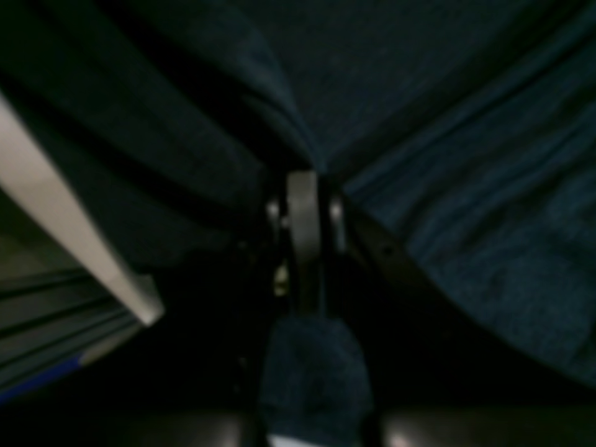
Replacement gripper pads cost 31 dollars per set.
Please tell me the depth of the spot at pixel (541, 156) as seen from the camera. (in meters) 0.149
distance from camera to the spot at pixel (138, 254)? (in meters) 0.154
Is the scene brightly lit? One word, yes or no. no
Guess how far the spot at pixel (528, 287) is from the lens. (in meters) 0.147
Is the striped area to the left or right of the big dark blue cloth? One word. left
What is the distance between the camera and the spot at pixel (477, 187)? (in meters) 0.147
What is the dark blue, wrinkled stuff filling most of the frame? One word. fabric
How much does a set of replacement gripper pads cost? A set of replacement gripper pads costs 31 dollars.
